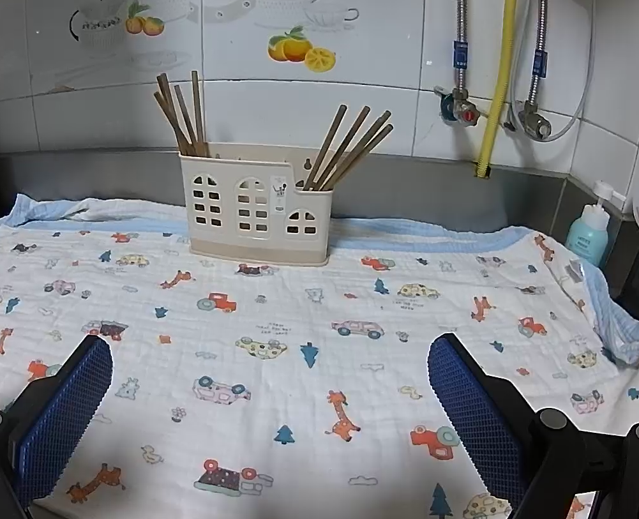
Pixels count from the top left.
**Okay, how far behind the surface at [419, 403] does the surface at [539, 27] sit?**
119mm

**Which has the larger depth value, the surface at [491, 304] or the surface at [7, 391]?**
the surface at [491, 304]

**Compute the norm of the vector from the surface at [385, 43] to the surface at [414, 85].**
79mm

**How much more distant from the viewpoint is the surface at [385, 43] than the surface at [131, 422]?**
223mm

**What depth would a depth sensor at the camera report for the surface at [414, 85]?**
552mm

